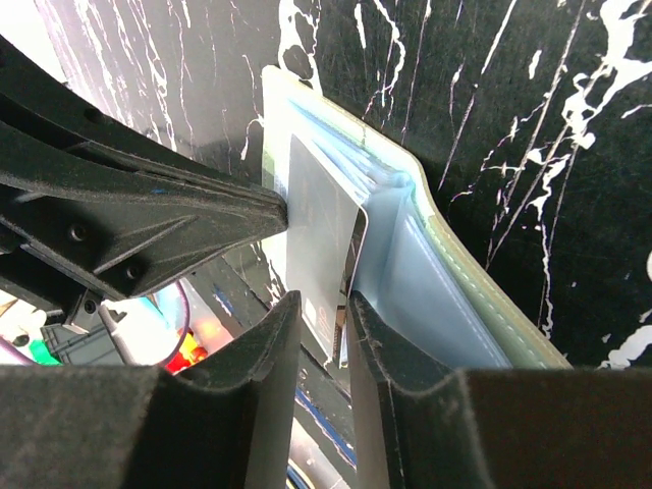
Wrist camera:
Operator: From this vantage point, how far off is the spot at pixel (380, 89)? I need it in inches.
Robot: Approximately 4.6 inches.
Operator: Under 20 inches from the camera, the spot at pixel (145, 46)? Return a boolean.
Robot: True
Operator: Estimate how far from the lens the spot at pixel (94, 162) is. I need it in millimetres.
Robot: Approximately 144 millimetres.
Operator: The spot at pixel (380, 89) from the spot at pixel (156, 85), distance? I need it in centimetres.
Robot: Approximately 21.3 centimetres.
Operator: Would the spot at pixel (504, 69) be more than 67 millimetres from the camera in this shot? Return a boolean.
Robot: True
